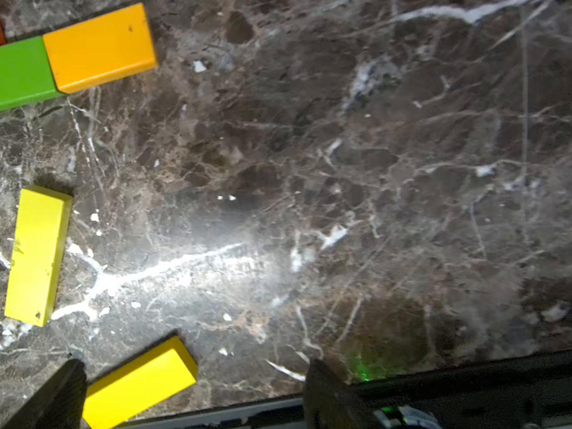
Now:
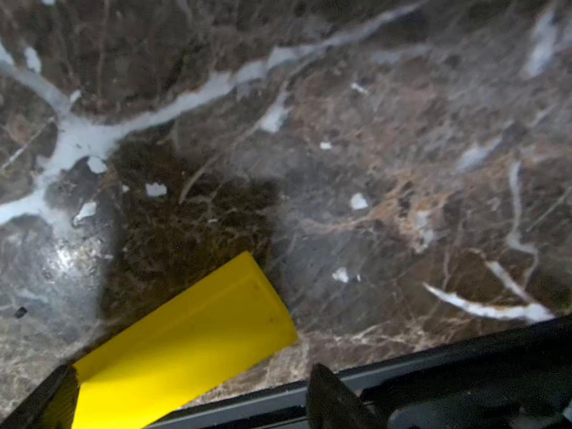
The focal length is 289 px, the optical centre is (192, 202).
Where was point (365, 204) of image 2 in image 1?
[230, 318]
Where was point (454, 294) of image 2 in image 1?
[283, 367]
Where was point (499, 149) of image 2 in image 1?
[288, 299]
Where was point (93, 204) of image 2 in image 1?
[108, 308]
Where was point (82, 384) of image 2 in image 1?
[91, 391]
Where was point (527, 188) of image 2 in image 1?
[307, 317]
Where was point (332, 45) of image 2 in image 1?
[208, 255]
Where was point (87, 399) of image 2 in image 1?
[93, 401]
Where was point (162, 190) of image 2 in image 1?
[138, 305]
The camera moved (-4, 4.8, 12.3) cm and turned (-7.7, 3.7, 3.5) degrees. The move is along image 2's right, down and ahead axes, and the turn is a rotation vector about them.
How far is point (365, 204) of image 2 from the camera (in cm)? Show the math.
Match in image 1: (230, 318)
Lens distortion: small, but non-square pixels can throw off triangulation
Estimated depth ~ 9.6 cm
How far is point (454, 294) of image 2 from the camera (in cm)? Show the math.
Match in image 1: (283, 367)
Lens distortion: small, but non-square pixels can throw off triangulation
Estimated depth ~ 10.9 cm
